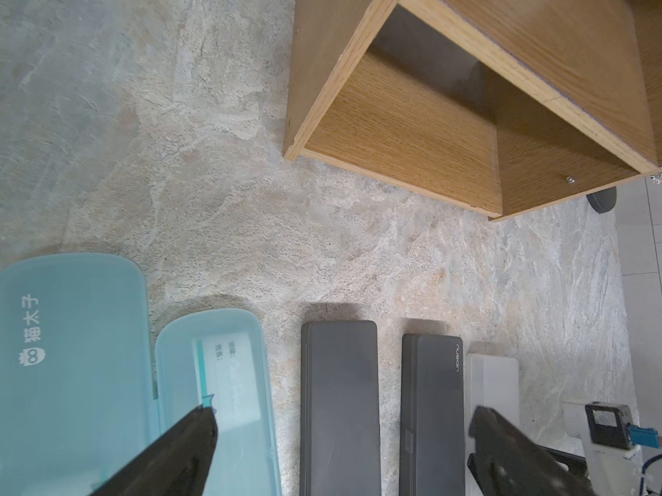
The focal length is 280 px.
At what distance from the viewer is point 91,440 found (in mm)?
171

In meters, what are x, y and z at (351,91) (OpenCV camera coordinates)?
(0.021, -0.150, 0.290)

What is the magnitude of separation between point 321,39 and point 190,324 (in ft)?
0.692

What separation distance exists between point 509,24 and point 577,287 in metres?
0.506

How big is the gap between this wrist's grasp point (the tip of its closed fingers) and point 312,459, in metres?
0.161

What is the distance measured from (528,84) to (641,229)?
66.6 cm

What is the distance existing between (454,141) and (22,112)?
1.285 feet

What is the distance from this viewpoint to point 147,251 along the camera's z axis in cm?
21.4

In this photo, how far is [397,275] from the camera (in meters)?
0.308

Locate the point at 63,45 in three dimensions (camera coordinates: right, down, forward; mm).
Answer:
(-190, -136, 215)

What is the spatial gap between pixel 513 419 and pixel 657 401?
453 mm

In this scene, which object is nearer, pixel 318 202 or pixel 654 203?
pixel 318 202

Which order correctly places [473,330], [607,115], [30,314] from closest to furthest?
[30,314], [607,115], [473,330]

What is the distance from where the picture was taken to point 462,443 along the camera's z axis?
27.6cm

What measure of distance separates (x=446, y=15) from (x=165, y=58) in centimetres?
22.3

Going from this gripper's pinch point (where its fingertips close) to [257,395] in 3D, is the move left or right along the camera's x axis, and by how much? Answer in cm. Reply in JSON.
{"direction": "left", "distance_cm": 6.1}

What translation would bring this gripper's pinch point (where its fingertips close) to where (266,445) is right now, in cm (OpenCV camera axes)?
(-5.4, 8.7, 11.6)

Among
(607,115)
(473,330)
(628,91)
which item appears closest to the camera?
(607,115)

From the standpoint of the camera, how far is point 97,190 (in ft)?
0.682

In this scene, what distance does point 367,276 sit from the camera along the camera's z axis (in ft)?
0.954

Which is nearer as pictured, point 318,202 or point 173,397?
point 173,397

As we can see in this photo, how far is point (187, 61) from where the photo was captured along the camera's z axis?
9.83 inches

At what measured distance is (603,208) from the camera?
1.783ft

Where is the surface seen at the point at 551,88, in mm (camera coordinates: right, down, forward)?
(138, -93, 169)

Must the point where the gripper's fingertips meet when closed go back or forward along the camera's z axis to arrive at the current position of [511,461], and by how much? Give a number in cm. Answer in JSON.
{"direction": "back", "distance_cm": 2.6}

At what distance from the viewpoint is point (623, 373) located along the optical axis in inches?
19.85

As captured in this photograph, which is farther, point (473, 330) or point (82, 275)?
point (473, 330)
